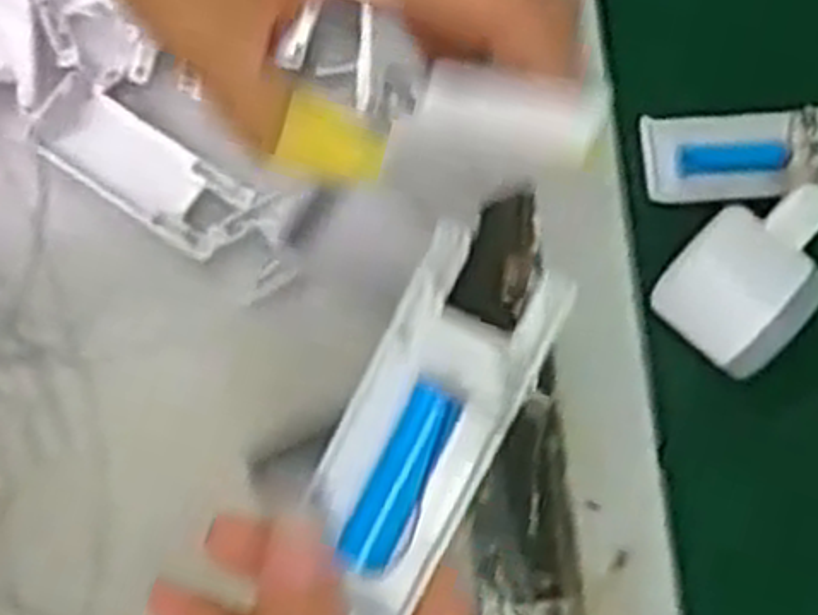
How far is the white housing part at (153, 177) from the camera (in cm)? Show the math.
Edge pixels: (67, 124), (241, 236)
True span ≈ 9.6 cm
Span in pixels = √((241 − 67)² + (236 − 124)²) = 207 px
Focal length ≈ 1310 px
Distance from the camera = focal length × true span ÷ span in pixels = 1310 × 9.6 ÷ 207 = 60.8 cm
